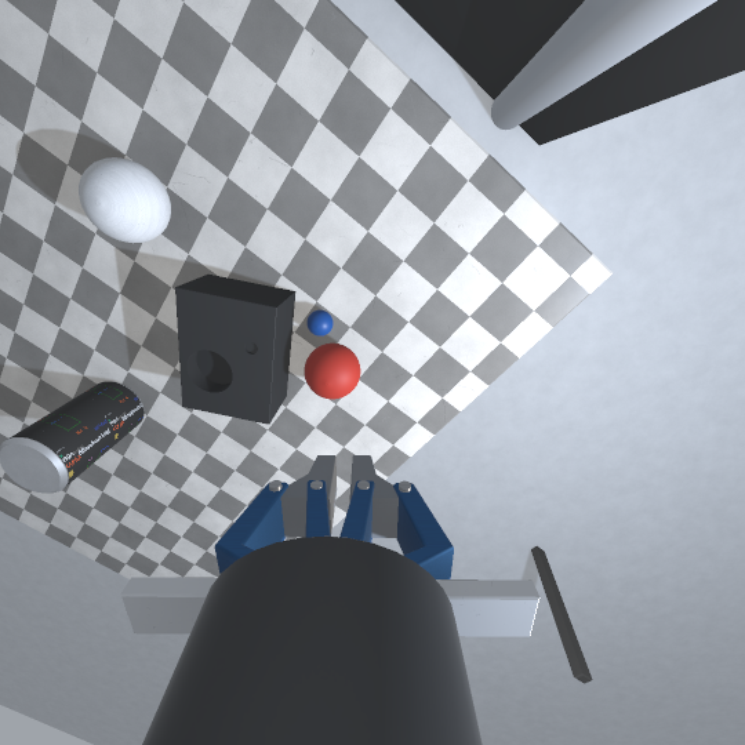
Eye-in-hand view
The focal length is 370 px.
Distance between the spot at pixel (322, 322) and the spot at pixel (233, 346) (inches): 3.3 inches
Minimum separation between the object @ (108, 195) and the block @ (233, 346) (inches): 1.8 inches
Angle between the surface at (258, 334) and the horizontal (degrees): 1 deg
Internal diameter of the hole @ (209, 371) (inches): 1.8 inches
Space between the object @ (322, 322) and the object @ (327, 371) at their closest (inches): 0.3 inches
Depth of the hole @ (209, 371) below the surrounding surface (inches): 0.7 inches
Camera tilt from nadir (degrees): 26 deg
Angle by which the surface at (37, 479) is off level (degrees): 0 deg
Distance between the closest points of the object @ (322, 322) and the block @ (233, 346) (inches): 0.7 inches
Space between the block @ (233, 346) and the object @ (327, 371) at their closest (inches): 0.9 inches
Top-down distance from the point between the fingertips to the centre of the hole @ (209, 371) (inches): 6.5 inches
